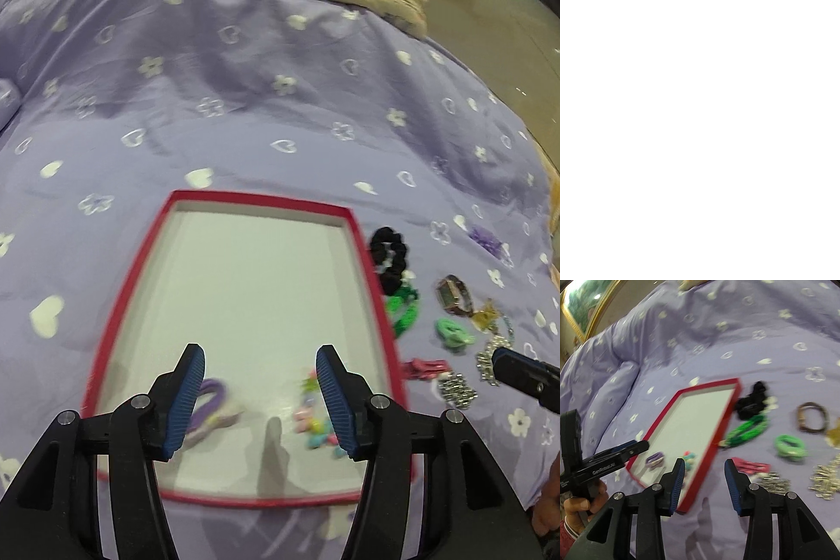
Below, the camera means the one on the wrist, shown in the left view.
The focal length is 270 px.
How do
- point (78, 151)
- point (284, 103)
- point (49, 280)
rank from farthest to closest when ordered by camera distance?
point (284, 103), point (78, 151), point (49, 280)

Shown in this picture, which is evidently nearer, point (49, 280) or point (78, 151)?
point (49, 280)

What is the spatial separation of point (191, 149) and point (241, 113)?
0.12m

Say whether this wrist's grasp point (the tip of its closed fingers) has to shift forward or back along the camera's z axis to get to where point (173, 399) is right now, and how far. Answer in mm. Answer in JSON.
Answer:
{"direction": "back", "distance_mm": 54}

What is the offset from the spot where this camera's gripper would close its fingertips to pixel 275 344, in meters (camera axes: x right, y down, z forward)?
(0.006, 0.015, 0.079)

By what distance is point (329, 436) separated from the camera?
0.16 m

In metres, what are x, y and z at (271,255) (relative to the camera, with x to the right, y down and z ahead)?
(-0.009, -0.025, 0.274)

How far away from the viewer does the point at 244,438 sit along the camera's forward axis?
0.510 ft

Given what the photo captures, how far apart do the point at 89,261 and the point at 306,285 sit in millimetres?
217

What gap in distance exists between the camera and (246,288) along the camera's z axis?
9.53 inches

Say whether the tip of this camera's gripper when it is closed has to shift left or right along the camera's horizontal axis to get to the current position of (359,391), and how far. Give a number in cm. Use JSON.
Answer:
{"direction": "right", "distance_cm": 3.9}

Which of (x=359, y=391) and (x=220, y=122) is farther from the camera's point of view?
(x=220, y=122)

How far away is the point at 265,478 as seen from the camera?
0.453ft

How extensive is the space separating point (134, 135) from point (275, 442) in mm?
445

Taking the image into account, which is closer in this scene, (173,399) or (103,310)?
(173,399)

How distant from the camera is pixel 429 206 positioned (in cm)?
42.5

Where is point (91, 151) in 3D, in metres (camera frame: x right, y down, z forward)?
(-0.286, -0.201, 0.300)

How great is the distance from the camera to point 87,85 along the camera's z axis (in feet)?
0.95

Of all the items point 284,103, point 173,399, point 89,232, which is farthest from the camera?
point 284,103

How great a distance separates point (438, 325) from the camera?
0.825 ft

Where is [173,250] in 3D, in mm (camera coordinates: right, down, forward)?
(-108, -30, 253)

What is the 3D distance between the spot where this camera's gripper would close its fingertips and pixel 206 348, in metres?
0.08

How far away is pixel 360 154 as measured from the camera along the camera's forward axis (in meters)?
0.44

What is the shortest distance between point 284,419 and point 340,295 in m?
0.13

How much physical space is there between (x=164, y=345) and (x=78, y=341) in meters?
0.08

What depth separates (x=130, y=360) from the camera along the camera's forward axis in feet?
0.56

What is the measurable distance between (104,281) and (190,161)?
0.735 feet
